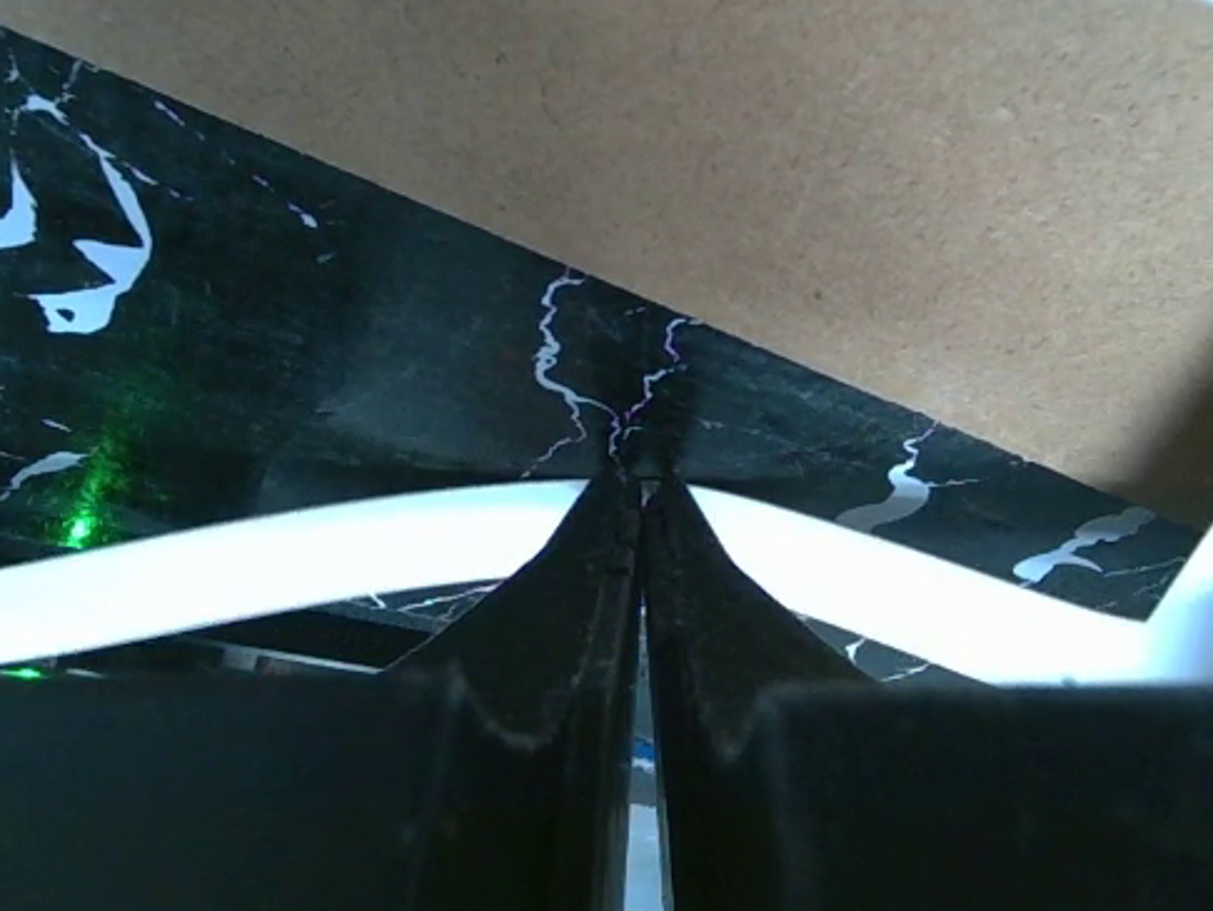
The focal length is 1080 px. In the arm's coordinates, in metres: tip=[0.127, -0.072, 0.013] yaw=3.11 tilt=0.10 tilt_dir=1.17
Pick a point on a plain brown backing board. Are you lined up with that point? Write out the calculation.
Plain brown backing board: at (1039, 195)
Where the gripper would land: (639, 485)
Gap right in the image ≈ 0.036 m
Gap up in the image ≈ 0.062 m
Image right, in the arm's axes = (cos(yaw), sin(yaw)) = (cos(3.11), sin(3.11)) = (-1.000, 0.032)
Image up, in the arm's axes = (-sin(yaw), cos(yaw)) = (-0.032, -1.000)
Move = gap right × image right + gap up × image up = 0.036 × (-1.000, 0.032) + 0.062 × (-0.032, -1.000) = (-0.038, -0.061) m
New position = tip + move = (0.127, -0.072) + (-0.038, -0.061) = (0.089, -0.133) m
Distance to move = √((-0.038)² + (-0.061)²) = 0.072 m
Lined up (within 0.02 m)? 0.072 ≥ 0.02, so no
